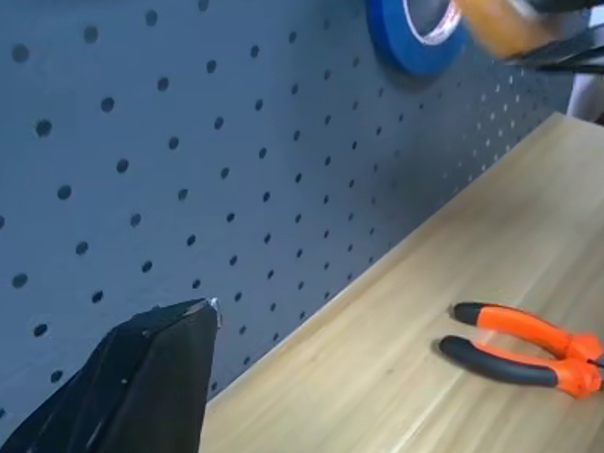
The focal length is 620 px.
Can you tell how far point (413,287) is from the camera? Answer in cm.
The depth is 40.3 cm.

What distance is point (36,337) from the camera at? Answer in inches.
I'd estimate 9.2 in.

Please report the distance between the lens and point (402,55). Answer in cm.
Roughly 33.5 cm.

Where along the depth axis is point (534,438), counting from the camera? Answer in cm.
The camera is 30.4 cm from point (534,438).

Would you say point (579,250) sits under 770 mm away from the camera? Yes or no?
yes

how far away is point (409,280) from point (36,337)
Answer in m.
Roughly 0.244 m.

